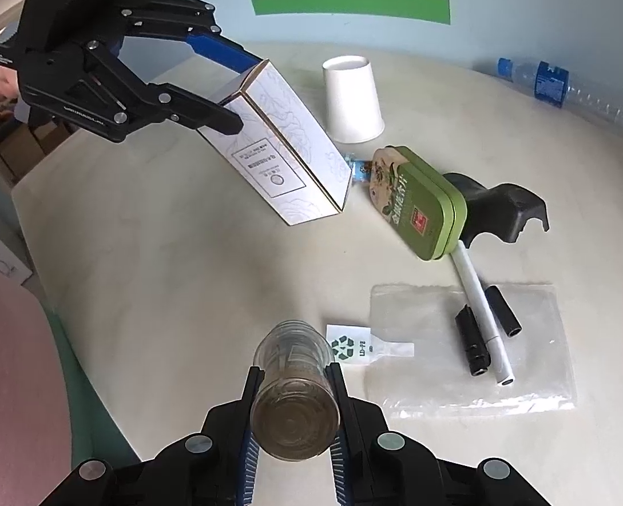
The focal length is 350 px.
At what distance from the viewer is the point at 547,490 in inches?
5.41

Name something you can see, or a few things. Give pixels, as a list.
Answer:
- small clear bottle (294, 410)

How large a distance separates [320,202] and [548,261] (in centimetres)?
19.3

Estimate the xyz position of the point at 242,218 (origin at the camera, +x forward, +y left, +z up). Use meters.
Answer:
(0.333, 0.066, 0.034)

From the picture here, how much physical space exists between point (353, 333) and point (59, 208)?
0.498m

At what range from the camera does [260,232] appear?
0.315m

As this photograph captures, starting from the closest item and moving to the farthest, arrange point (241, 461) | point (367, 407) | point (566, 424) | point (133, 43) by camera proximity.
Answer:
point (241, 461)
point (367, 407)
point (566, 424)
point (133, 43)

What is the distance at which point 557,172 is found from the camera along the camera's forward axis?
31.0cm

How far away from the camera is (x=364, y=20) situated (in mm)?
584

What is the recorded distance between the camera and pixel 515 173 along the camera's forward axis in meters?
0.316

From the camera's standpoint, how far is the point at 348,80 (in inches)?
13.21

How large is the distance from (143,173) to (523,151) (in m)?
0.483

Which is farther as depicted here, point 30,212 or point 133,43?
point 133,43

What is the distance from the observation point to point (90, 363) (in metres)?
0.254

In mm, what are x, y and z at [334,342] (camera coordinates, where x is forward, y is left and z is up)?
(228, -15, -59)

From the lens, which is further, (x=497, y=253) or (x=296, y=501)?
(x=497, y=253)

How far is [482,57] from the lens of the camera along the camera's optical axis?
48.5 centimetres

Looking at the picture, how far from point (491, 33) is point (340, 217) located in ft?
1.486
